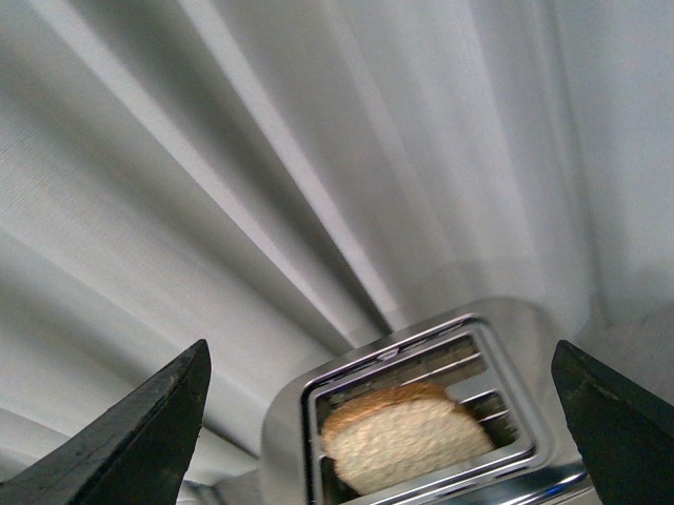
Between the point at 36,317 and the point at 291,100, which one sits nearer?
the point at 291,100

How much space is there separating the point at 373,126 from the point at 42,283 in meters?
0.33

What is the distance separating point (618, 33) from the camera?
0.30 m

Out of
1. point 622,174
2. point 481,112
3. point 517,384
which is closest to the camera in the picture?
point 517,384

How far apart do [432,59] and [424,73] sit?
0.044 feet

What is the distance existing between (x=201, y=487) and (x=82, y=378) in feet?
0.78

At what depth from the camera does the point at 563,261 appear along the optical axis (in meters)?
0.42

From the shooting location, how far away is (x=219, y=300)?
0.37 meters

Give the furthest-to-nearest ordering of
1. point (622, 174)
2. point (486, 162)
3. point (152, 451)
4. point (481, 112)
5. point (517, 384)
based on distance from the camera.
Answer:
point (622, 174)
point (486, 162)
point (481, 112)
point (517, 384)
point (152, 451)

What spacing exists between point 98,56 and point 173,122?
0.06 m

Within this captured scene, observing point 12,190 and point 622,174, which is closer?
point 12,190

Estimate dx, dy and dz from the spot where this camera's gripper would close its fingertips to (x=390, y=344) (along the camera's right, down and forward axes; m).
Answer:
(0.036, 0.050, 0.248)

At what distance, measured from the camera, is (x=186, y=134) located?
11.70 inches

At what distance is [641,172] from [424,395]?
0.29 m

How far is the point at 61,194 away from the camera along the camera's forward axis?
0.30 m

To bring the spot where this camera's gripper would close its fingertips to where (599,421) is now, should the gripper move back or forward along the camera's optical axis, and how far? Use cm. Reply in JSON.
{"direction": "back", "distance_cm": 1.7}

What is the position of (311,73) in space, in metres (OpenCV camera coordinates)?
(-0.020, -0.138, 0.311)

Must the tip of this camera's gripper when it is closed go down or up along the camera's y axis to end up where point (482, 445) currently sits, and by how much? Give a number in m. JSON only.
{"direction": "down", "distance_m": 0.095}

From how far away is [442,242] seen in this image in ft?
1.43

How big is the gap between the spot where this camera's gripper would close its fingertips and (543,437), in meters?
0.20

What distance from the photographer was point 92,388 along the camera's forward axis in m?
0.42

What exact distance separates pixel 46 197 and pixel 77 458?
0.995 feet

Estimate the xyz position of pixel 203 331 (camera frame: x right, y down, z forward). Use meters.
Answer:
(-0.120, 0.067, 0.377)

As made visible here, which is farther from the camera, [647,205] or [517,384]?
[647,205]

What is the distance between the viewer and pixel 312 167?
0.32m

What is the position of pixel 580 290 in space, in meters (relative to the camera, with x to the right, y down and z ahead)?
(0.267, 0.036, 0.457)

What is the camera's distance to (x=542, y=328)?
29.5 centimetres
